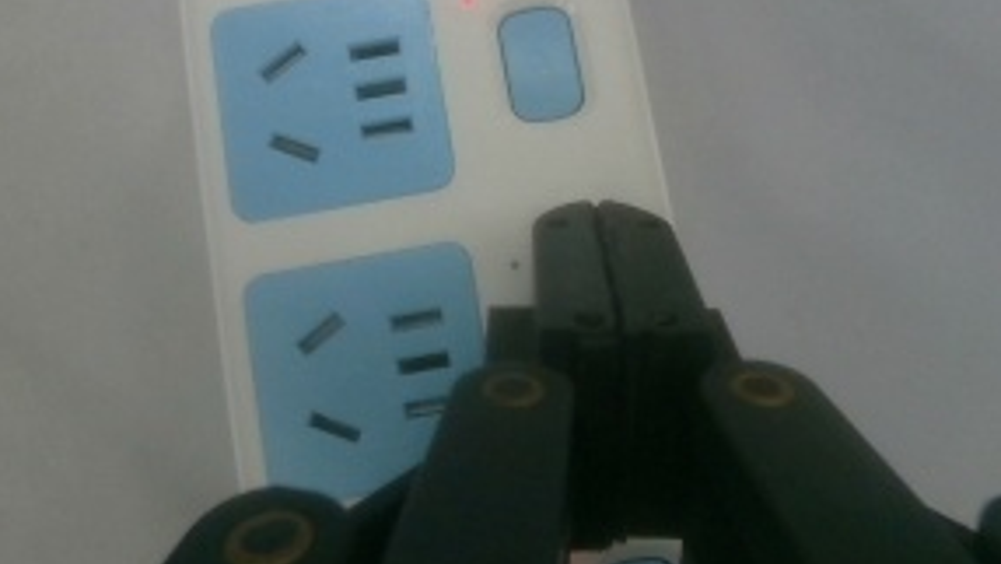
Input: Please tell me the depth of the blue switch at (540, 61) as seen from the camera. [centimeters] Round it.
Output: The blue switch at (540, 61) sits about 12 centimeters away.
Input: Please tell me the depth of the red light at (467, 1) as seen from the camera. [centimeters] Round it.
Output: The red light at (467, 1) sits about 12 centimeters away.
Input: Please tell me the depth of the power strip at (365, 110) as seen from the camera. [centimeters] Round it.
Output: The power strip at (365, 110) sits about 12 centimeters away.
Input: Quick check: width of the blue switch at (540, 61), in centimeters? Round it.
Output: Close to 1 centimeter.
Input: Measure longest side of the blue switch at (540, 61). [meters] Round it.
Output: Somewhere around 0.02 meters.
